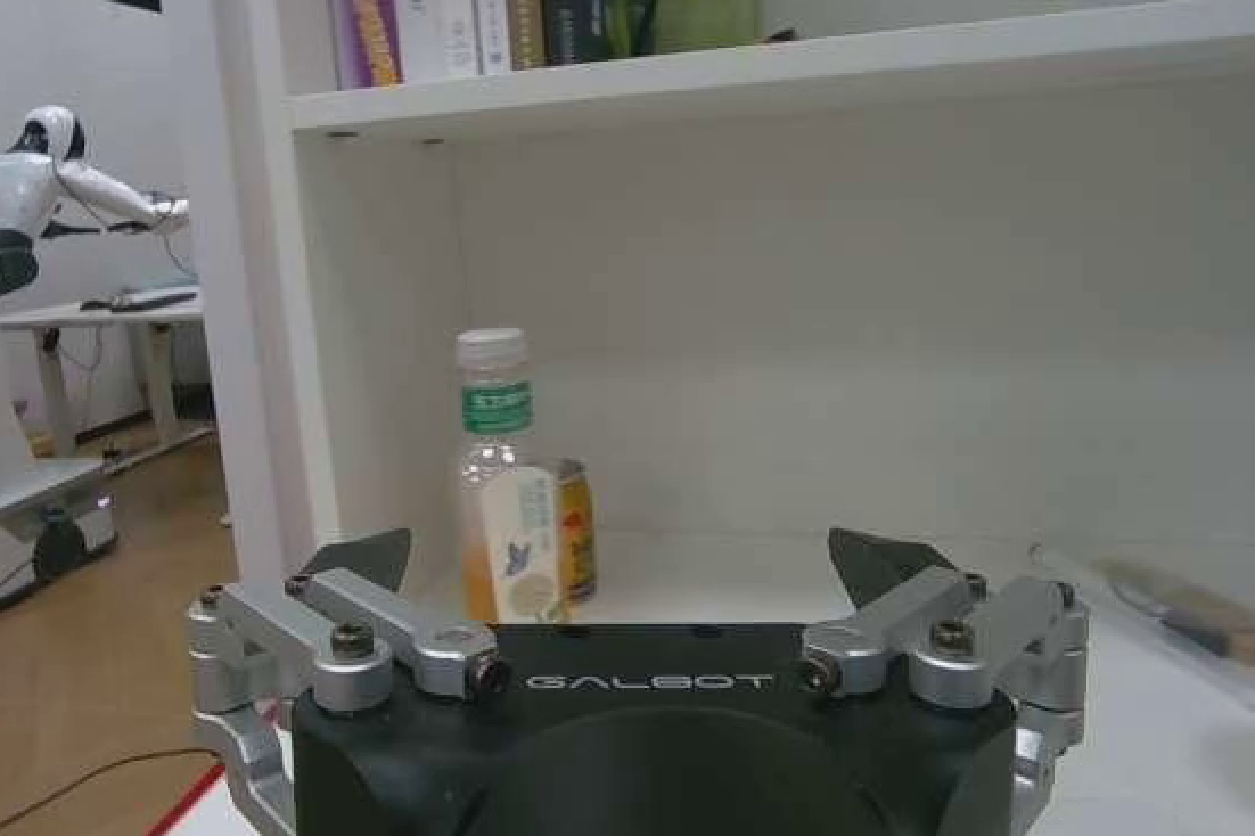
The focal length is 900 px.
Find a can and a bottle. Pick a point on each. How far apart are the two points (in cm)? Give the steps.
Can: pixel (579, 534), depth: about 61.2 cm
Bottle: pixel (509, 493), depth: about 51.4 cm
Offset in the image plane: about 6.1 cm
Depth offset = 61.2 - 51.4 = 9.8 cm
Straight-line distance = sqrt(offset in the image plane^2 + depth offset^2) = sqrt(6.1^2 + 9.8^2) = 11.5 cm
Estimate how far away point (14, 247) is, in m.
2.581
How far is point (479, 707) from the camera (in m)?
0.125
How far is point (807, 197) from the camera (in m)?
0.664
